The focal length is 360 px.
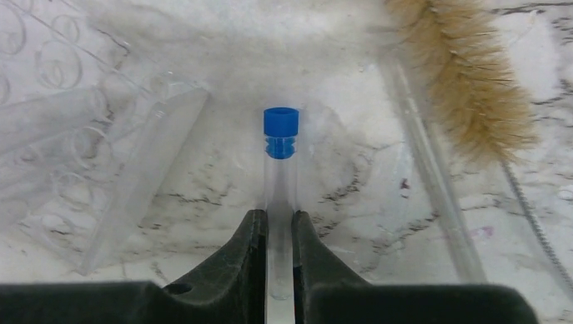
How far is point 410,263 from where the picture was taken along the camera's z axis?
15.2 centimetres

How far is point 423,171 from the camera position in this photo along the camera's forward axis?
138 mm

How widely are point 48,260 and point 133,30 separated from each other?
123 mm

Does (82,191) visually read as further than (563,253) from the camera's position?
Yes

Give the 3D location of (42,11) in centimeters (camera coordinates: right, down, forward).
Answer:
(-9.2, -5.7, 13.9)

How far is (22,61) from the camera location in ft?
0.483

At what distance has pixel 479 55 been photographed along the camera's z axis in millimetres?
122

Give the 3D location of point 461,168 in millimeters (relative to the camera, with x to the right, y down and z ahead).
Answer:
(67, 3, 136)

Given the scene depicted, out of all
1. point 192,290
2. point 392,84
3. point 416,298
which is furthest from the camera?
point 392,84

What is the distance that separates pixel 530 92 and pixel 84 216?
19.0 centimetres

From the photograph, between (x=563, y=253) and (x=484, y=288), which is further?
(x=563, y=253)

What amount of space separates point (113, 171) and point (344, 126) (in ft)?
0.329

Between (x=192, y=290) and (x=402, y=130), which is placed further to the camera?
(x=402, y=130)

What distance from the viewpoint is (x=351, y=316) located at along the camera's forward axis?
0.031 m

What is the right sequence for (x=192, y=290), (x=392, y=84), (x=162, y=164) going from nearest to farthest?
(x=192, y=290)
(x=392, y=84)
(x=162, y=164)

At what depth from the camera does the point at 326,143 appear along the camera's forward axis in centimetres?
14.0

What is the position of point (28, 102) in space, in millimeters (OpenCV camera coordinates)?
(-107, -25, 153)

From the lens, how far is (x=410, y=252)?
15.0cm

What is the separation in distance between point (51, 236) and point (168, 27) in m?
0.117

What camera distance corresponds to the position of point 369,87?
0.431ft

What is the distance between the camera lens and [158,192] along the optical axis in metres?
0.158

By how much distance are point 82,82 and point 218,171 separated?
6.4 cm

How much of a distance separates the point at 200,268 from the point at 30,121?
0.119m
